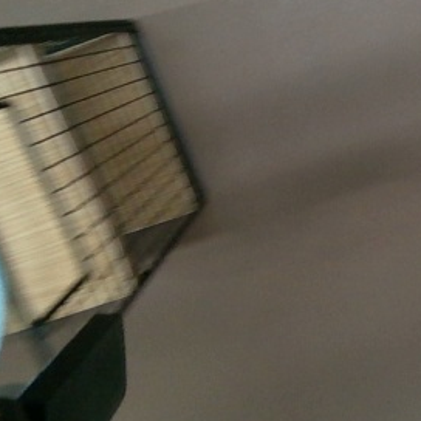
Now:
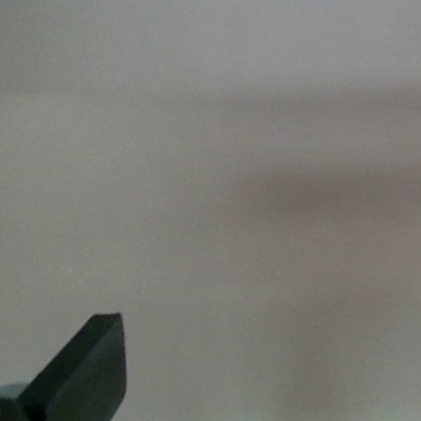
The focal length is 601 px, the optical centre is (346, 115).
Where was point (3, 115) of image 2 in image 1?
[338, 217]
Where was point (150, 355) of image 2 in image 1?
out of view
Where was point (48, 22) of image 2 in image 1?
[366, 97]
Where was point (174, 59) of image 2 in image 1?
out of view
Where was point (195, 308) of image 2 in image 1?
out of view
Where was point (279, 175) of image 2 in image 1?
out of view
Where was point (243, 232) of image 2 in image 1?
out of view
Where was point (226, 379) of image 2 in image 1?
out of view
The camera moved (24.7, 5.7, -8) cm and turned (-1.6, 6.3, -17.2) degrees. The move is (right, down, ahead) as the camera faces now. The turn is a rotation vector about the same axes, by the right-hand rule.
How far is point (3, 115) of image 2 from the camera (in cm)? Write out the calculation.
Same point in image 1: (338, 217)
Lens distortion: small
Without the rotation = (338, 217) rotated by (1.6, -6.3, 17.2) degrees = (245, 184)
Parallax in x = 245 - 3 = 242 px
Pixels from centre = 245 - 346 = -101 px
Depth = (focal length * move right - pixels from centre * move ahead) / parallax = (601 * 24.7 - (-101) * (-8)) / 242 = (14844.7 - 808) / 242 = 14036.7 / 242 = 58.0 cm
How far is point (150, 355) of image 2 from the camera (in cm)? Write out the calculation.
Same point in image 1: out of view, so can't triangulate
Depth by eye: about 63.4 cm
